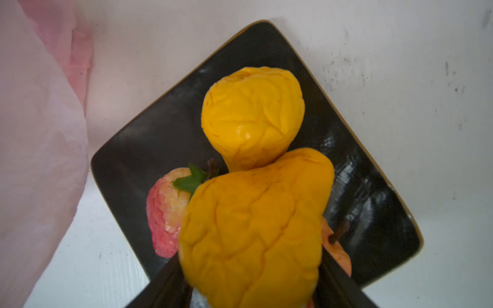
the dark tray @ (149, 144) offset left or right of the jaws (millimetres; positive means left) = 89
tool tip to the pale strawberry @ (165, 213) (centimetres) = 5.9
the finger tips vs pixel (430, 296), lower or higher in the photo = higher
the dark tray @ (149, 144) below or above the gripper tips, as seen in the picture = above
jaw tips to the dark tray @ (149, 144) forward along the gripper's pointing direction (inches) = 3.1
